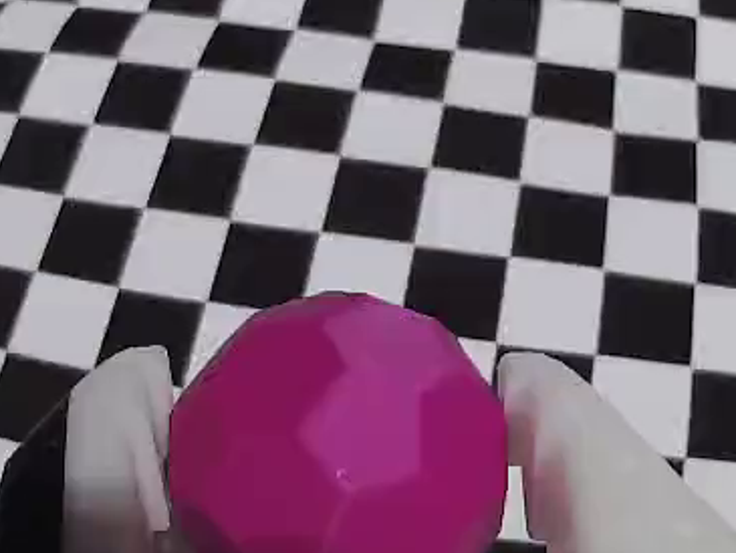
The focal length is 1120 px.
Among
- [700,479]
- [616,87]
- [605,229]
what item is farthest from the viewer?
[616,87]

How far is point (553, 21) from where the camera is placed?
0.267 m

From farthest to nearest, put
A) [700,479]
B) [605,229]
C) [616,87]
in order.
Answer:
[616,87] → [605,229] → [700,479]

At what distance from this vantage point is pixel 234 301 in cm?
22.9

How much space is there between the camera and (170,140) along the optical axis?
251 millimetres

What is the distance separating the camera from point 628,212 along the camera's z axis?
23.5 cm

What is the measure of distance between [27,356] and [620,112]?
5.71 inches

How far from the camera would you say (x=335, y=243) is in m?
0.234

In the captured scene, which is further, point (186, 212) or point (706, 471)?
point (186, 212)

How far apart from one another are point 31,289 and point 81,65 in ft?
0.209

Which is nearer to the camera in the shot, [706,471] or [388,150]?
[706,471]

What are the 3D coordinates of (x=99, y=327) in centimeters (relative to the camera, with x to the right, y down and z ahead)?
(-5.6, 1.1, 22.7)

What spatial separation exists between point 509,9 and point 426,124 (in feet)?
0.142

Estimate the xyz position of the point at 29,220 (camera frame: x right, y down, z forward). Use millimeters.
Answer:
(-77, -12, 241)

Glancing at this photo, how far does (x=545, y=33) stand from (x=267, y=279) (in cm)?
9.5

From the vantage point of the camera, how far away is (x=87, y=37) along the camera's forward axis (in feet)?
0.882

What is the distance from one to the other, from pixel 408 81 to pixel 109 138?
0.234 feet

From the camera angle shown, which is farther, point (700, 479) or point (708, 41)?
point (708, 41)

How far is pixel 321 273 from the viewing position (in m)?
0.231

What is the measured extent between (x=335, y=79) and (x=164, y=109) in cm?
4.1

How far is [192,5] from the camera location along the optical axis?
27.3 centimetres

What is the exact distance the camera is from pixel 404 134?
24.9 centimetres

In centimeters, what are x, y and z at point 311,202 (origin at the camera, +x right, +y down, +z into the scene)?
(-1.2, -1.6, 24.0)
